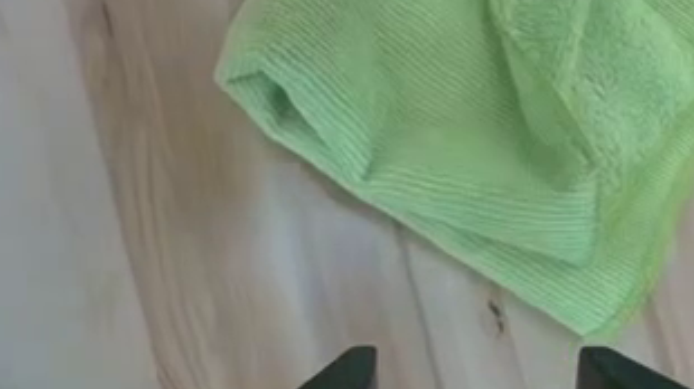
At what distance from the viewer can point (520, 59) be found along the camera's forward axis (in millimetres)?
231

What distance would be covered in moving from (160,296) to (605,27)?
6.66 inches

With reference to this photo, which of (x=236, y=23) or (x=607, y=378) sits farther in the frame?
(x=236, y=23)

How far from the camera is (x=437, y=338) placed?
0.709 ft

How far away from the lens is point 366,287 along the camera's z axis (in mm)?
214

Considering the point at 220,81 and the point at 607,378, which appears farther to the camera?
the point at 220,81

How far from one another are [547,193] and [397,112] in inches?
2.10

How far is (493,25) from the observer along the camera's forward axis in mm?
232

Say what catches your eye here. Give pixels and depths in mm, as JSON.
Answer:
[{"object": "lime green towel", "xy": [500, 88], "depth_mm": 230}]

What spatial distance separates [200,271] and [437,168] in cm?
7.6

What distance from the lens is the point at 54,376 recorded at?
192 millimetres

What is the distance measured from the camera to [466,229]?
219 millimetres

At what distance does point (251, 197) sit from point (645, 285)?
133 millimetres

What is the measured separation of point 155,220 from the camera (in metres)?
0.204

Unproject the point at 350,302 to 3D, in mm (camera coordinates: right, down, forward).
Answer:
(1, 32, 212)

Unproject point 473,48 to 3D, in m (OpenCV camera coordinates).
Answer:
(0.041, -0.046, 0.231)

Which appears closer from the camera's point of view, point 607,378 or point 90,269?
point 607,378

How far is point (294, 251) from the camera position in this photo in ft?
0.693
